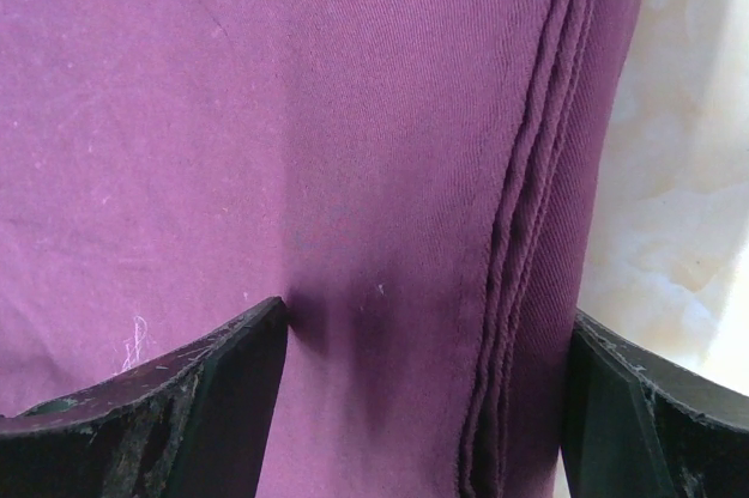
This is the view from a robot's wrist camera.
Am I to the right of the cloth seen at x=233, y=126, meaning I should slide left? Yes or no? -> Yes
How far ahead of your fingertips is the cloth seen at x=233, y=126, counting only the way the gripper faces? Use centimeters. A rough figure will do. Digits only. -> 6
